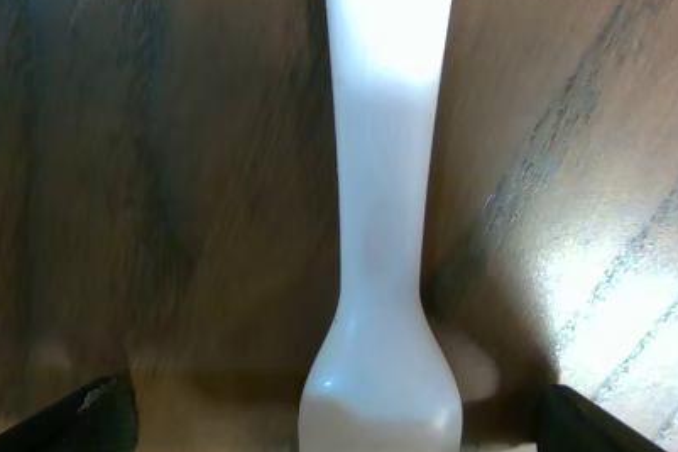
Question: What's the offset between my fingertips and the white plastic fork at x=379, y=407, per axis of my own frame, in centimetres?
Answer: Right: 0.8 cm, up: 1.1 cm, back: 0.7 cm

